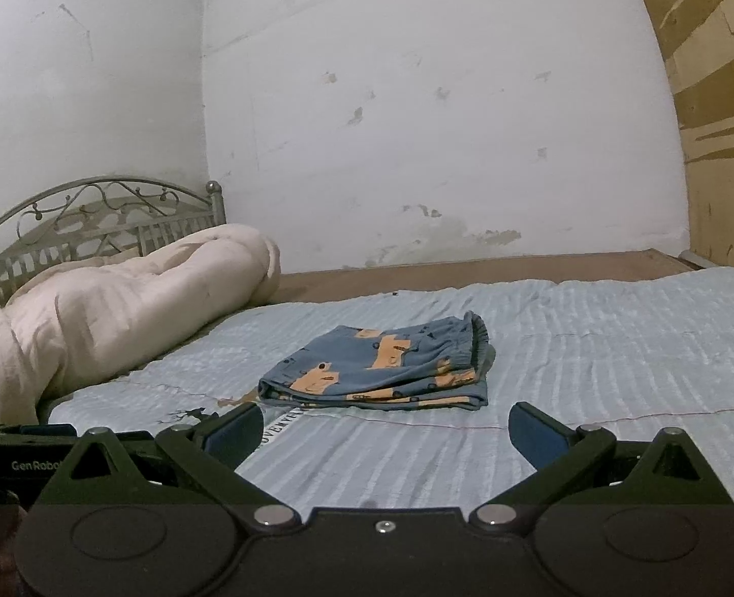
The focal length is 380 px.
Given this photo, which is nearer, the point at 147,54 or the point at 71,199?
the point at 71,199

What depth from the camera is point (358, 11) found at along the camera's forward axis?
1409mm

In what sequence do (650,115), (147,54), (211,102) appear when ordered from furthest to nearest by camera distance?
(211,102)
(147,54)
(650,115)

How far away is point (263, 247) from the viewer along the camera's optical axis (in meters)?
1.12

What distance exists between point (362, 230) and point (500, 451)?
153.1 centimetres

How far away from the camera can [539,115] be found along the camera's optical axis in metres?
1.25

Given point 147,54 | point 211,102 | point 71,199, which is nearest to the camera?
point 71,199

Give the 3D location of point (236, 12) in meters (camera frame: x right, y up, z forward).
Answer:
(-0.779, 1.662, 1.646)

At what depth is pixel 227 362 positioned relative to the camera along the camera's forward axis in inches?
22.12

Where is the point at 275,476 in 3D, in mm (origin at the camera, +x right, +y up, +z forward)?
(-66, -124, 241)

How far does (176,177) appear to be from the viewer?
1.75 meters

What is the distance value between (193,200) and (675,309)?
2074 mm

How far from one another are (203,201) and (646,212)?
214.3 centimetres

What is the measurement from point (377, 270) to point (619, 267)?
0.94 m

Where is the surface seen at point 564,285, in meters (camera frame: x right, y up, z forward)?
(0.340, 0.026, 0.593)

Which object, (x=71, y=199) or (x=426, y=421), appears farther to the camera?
(x=71, y=199)

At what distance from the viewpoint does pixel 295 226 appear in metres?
1.84

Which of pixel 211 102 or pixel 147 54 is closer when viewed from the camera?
pixel 147 54

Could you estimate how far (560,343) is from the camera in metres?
0.40

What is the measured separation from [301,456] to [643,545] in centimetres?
25.7

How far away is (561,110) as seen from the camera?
3.962 feet

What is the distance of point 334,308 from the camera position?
776mm

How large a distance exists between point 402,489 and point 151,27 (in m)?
2.37
